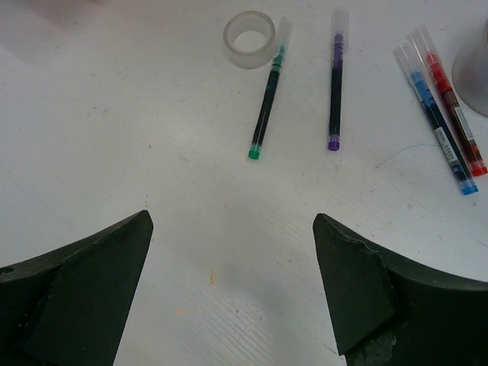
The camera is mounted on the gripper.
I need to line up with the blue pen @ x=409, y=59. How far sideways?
Right: 15 centimeters
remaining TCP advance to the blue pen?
18 centimeters
